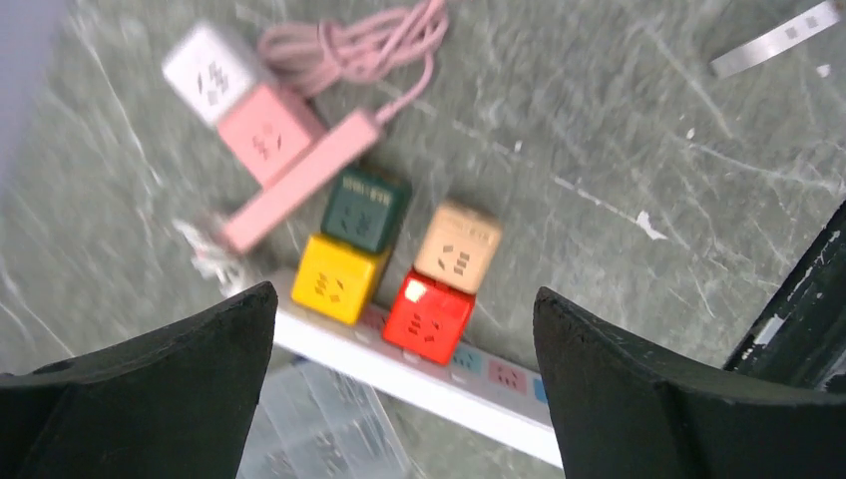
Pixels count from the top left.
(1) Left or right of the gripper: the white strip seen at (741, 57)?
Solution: right
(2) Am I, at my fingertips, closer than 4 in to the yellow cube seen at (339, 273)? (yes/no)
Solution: no
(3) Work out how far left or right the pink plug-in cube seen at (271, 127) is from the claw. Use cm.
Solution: 11.4 cm left
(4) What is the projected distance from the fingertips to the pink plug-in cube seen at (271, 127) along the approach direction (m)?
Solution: around 0.202 m
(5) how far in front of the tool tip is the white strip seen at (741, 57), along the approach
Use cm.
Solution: around 25.4 cm
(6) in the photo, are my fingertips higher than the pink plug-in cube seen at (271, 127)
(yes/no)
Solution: no
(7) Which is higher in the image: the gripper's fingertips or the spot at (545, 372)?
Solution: the gripper's fingertips
